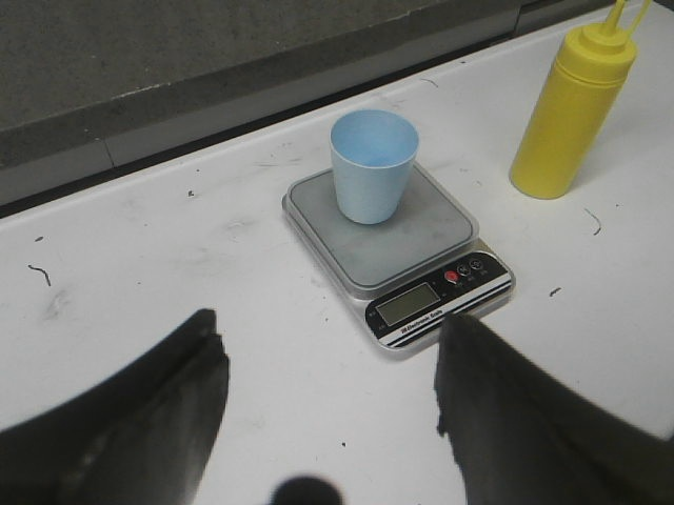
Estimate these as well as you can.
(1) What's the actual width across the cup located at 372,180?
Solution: That'd be about 6.6 cm.
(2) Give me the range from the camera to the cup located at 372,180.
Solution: 41.4 cm, roughly.
